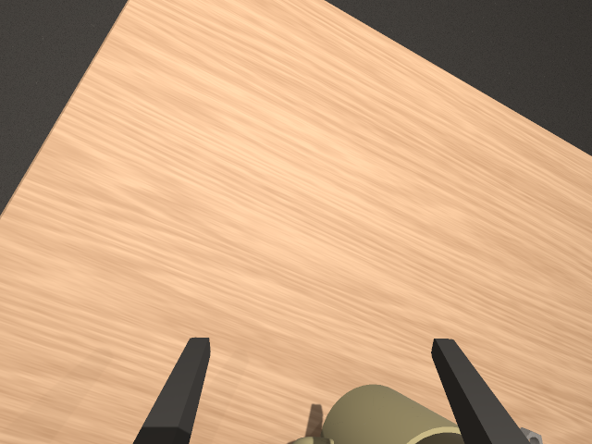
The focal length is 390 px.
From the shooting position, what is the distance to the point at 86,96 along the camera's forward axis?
28.3 cm

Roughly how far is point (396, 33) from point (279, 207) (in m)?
1.252

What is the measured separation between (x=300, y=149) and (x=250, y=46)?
0.093 m

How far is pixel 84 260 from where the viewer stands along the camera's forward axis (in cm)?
26.8

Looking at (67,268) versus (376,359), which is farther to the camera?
(376,359)

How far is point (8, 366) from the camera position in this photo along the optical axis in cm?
24.9

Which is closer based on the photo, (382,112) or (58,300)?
(58,300)

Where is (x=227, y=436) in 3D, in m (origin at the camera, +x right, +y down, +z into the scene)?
(-0.049, 0.151, 0.277)

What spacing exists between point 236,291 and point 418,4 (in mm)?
1434

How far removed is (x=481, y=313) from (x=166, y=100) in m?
0.316

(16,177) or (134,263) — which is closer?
(134,263)

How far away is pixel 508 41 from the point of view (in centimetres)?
146.1

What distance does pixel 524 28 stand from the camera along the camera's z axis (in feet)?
4.890

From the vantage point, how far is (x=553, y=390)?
1.163 ft

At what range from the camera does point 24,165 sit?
3.230 ft

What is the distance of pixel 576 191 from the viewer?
0.393 metres

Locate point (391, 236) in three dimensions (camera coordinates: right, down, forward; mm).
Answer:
(81, 12, 332)

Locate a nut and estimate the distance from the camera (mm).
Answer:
(532, 436), 331 mm
